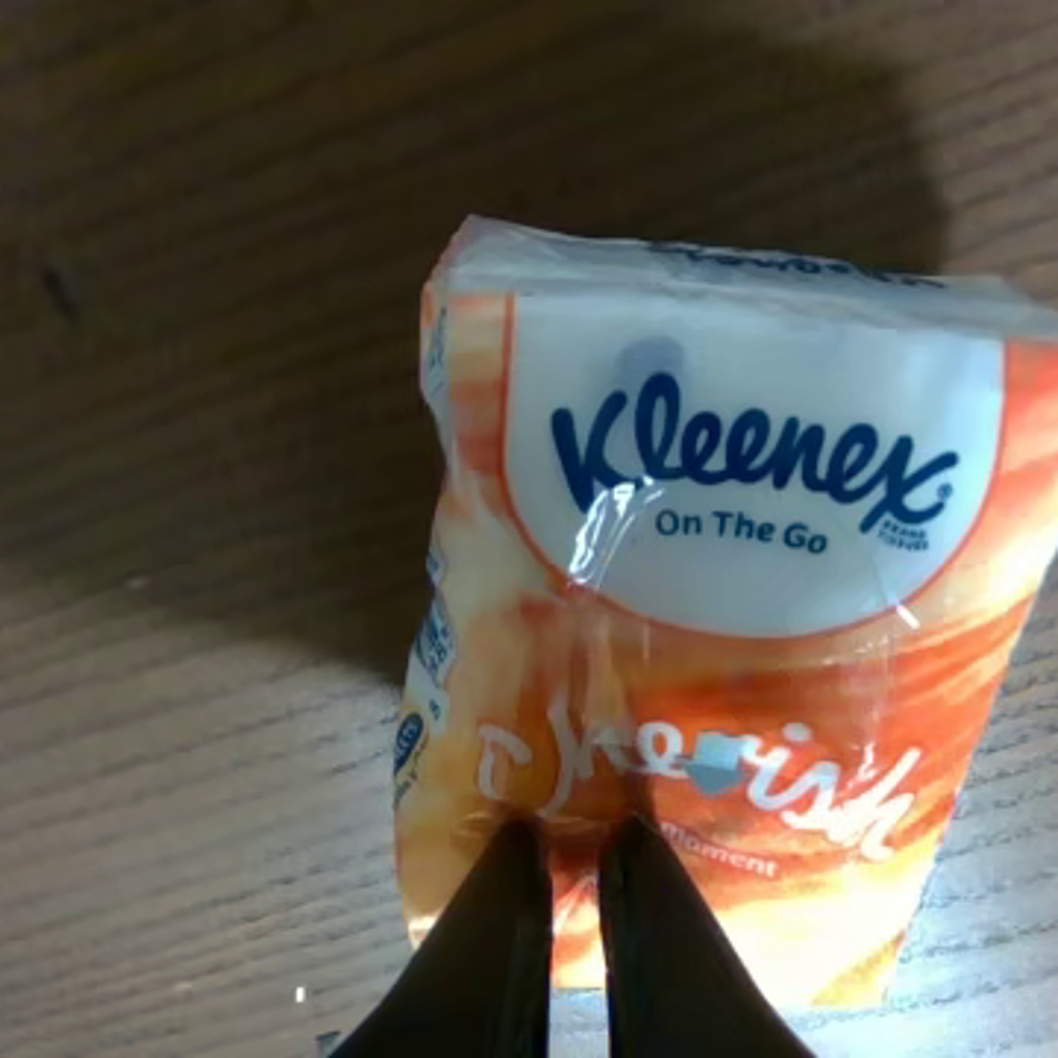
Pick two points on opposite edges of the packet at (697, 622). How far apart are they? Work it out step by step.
Real size ~ 5.1 cm
Edge pixels: (436, 593), (1009, 657)
Apparent size = sqrt((1009 - 436)**2 + (657 - 593)**2) = 577 px
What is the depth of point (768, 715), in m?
0.08
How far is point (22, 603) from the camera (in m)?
0.10
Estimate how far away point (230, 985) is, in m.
0.12
